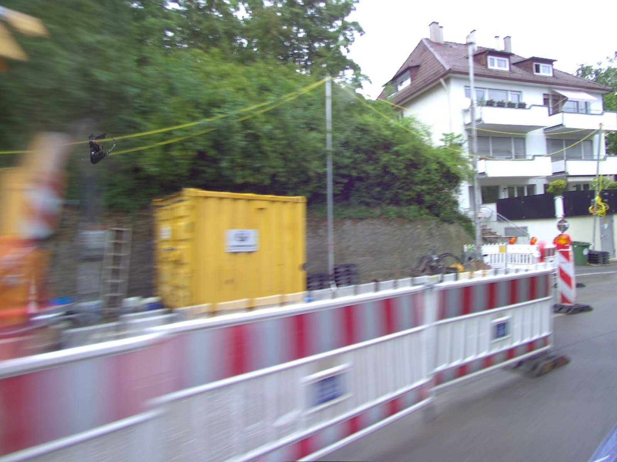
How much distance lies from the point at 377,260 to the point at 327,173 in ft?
10.6

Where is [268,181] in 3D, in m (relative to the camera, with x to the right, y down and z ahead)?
(-1.23, -1.48, 12.08)

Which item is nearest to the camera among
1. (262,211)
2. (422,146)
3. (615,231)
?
(262,211)

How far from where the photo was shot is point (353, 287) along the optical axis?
1100cm

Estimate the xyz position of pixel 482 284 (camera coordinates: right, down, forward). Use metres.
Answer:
(5.11, 1.50, 10.96)

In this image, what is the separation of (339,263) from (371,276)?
1.73 meters

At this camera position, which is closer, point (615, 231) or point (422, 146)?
point (422, 146)

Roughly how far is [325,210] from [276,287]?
15.2 ft

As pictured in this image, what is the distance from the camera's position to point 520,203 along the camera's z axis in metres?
18.8

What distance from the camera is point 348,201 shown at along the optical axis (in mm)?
12674

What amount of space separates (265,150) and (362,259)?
4531mm

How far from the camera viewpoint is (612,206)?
17631 mm

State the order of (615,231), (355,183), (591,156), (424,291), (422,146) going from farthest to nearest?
(591,156), (615,231), (422,146), (355,183), (424,291)

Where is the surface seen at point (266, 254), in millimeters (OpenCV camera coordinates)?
(-813, 443, 7570)

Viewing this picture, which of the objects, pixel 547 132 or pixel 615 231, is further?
pixel 547 132

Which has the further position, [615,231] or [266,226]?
[615,231]

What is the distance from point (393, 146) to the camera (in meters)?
13.2

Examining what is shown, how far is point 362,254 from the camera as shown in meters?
12.1

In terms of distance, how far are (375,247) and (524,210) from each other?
1062cm

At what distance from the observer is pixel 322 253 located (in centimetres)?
1141

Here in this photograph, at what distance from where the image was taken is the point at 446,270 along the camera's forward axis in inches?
433

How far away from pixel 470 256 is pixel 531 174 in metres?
12.5

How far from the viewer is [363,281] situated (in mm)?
10815
